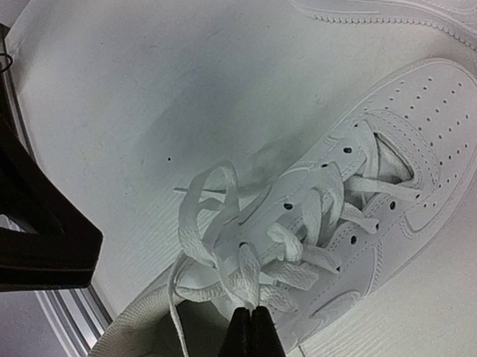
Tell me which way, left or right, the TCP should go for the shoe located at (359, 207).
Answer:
right
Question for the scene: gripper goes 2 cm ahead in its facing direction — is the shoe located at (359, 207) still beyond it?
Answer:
yes
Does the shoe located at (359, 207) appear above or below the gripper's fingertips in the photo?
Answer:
above
